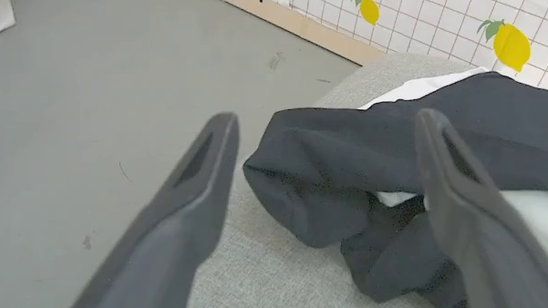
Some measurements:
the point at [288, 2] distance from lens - 1214 millimeters.
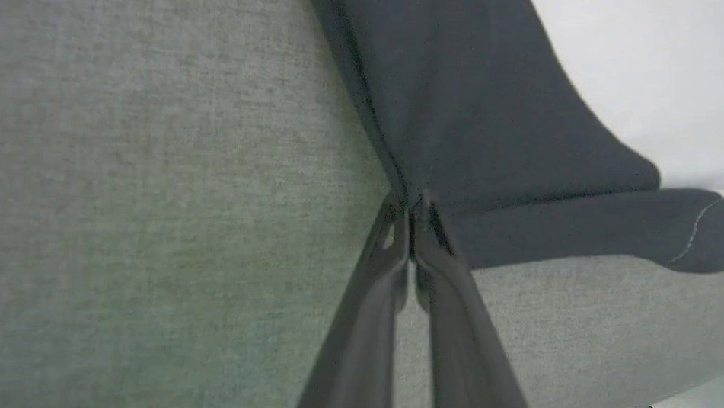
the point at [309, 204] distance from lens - 116 millimeters.
